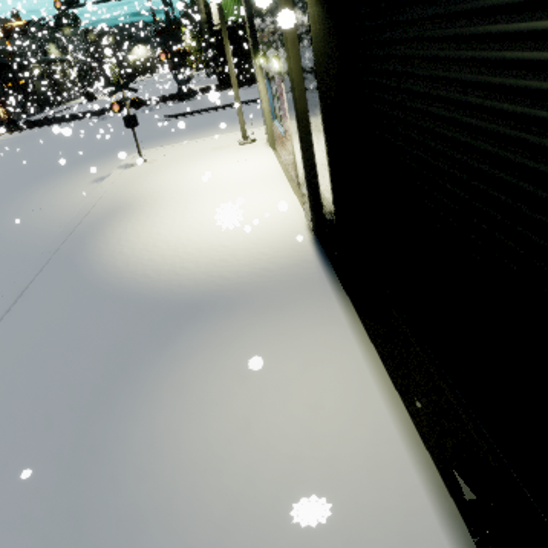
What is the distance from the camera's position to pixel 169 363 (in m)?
5.62

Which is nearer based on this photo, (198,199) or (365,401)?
(365,401)

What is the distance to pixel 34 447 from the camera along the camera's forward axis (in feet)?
15.6

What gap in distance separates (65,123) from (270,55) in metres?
32.9

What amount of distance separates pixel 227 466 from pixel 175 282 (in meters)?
3.81

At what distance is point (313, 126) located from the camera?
7208 millimetres

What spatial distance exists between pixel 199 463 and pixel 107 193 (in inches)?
426

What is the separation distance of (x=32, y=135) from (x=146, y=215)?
30287mm

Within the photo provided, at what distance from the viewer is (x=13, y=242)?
11.7 m

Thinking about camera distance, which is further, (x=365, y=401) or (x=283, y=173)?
(x=283, y=173)

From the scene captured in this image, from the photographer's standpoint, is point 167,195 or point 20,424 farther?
point 167,195

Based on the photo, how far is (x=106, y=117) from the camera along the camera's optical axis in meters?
38.1

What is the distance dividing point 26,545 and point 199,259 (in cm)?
493

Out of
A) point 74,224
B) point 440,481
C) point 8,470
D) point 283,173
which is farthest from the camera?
point 283,173

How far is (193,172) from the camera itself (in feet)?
46.1

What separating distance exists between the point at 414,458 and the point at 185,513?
1.78 m

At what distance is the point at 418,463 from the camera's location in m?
3.91

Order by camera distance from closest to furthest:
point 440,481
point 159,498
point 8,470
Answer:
point 440,481 → point 159,498 → point 8,470

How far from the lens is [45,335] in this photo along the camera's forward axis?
264 inches

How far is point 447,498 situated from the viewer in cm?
363

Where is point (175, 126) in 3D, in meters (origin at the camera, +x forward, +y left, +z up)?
(26.10, 5.49, 8.21)

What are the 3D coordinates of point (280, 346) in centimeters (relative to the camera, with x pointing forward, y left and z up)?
(555, -6, -78)

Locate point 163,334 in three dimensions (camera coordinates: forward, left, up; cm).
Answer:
(621, 141, -73)
